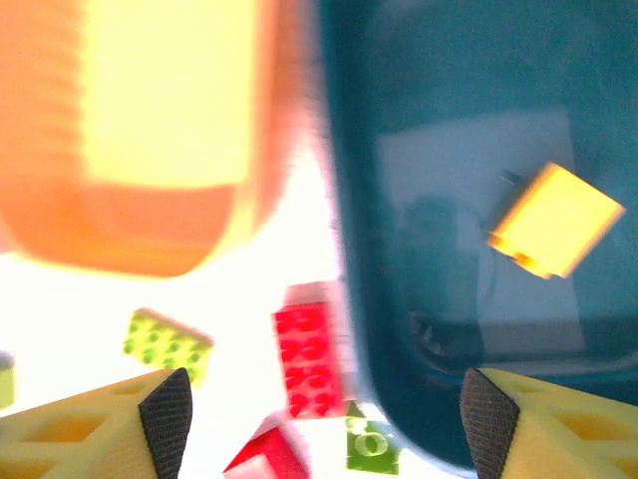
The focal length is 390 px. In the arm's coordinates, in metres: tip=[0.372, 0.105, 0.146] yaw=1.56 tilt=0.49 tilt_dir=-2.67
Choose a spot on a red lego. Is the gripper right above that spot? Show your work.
Red lego: at (309, 358)
Spot straight below the gripper: (368, 319)
Gap right in the image ≈ -0.039 m
Gap up in the image ≈ -0.032 m
Image right, in the arm's axes = (cos(yaw), sin(yaw)) = (cos(1.56), sin(1.56)) = (0.011, 1.000)
Image up, in the arm's axes = (-sin(yaw), cos(yaw)) = (-1.000, 0.011)
Move = gap right × image right + gap up × image up = -0.039 × (0.011, 1.000) + (-0.032) × (-1.000, 0.011) = (0.032, -0.039) m
New position = tip + move = (0.372, 0.105) + (0.032, -0.039) = (0.404, 0.066) m
Length of the move = √(0.032² + (-0.039)²) = 0.050 m
Lined up (within 0.02 m)? 0.050 ≥ 0.02, so no
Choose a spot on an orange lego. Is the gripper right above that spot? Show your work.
Orange lego: at (561, 217)
Spot straight below the gripper: (368, 319)
Gap right in the image ≈ 0.082 m
Gap up in the image ≈ 0.043 m
Image right, in the arm's axes = (cos(yaw), sin(yaw)) = (cos(1.56), sin(1.56)) = (0.011, 1.000)
Image up, in the arm's axes = (-sin(yaw), cos(yaw)) = (-1.000, 0.011)
Move = gap right × image right + gap up × image up = 0.082 × (0.011, 1.000) + 0.043 × (-1.000, 0.011) = (-0.042, 0.082) m
New position = tip + move = (0.372, 0.105) + (-0.042, 0.082) = (0.330, 0.187) m
Length of the move = √((-0.042)² + 0.082²) = 0.092 m
Lined up (within 0.02 m)? 0.092 ≥ 0.02, so no
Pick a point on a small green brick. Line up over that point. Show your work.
Small green brick: at (164, 344)
Spot straight below the gripper: (368, 319)
Gap right in the image ≈ -0.140 m
Gap up in the image ≈ -0.035 m
Image right, in the arm's axes = (cos(yaw), sin(yaw)) = (cos(1.56), sin(1.56)) = (0.011, 1.000)
Image up, in the arm's axes = (-sin(yaw), cos(yaw)) = (-1.000, 0.011)
Move = gap right × image right + gap up × image up = -0.140 × (0.011, 1.000) + (-0.035) × (-1.000, 0.011) = (0.033, -0.140) m
New position = tip + move = (0.372, 0.105) + (0.033, -0.140) = (0.405, -0.035) m
Length of the move = √(0.033² + (-0.140)²) = 0.144 m
Lined up before the move (within 0.02 m)? 0.144 ≥ 0.02, so no
